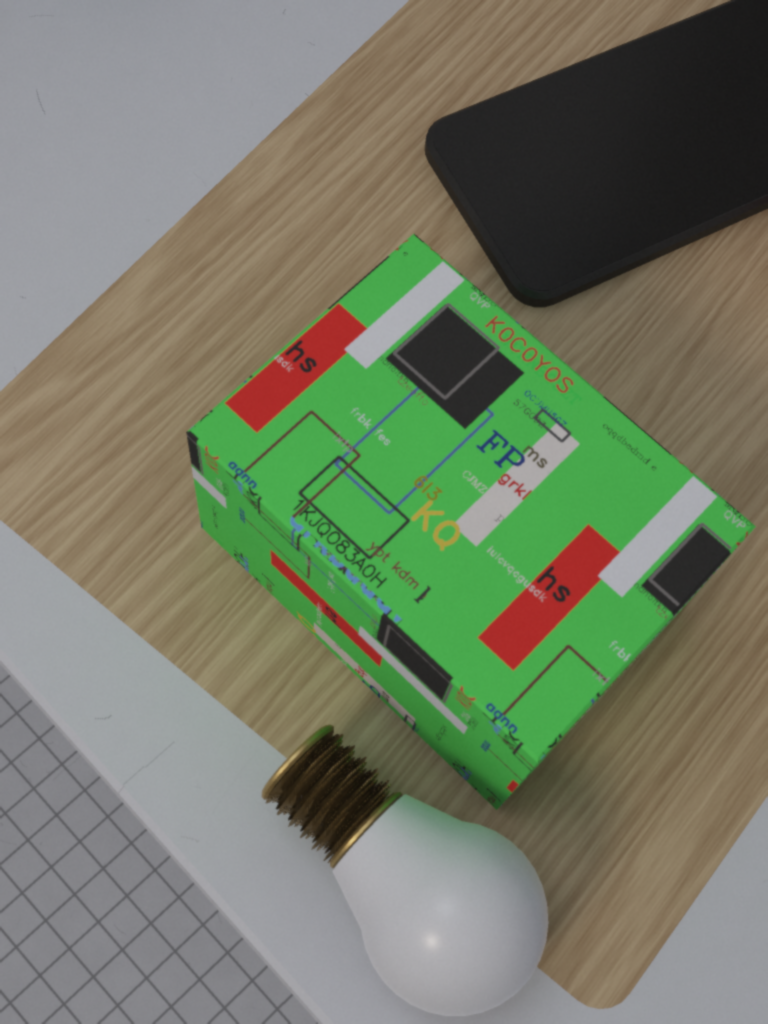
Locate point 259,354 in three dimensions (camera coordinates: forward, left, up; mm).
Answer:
(417, 37, 47)

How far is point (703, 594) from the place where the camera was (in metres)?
0.399

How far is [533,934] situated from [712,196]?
0.236 meters

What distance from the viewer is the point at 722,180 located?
44.1cm

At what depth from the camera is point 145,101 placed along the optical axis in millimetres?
447

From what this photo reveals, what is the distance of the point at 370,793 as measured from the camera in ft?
1.130

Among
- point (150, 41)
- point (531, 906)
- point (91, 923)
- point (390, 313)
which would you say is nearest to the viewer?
point (531, 906)

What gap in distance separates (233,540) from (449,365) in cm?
7.9

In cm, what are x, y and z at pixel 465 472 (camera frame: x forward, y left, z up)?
(33.5, -1.9, 0.9)

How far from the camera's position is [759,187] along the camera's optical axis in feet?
1.446

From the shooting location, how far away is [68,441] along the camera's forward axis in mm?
403

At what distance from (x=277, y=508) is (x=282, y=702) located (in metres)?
0.073

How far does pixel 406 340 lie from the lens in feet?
1.139

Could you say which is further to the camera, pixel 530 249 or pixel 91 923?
pixel 91 923

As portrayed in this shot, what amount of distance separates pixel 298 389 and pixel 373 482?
1.18 inches

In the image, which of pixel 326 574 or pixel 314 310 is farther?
pixel 314 310

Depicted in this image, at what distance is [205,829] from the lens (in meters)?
0.367

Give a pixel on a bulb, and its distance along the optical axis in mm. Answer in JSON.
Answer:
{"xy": [417, 882], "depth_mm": 324}
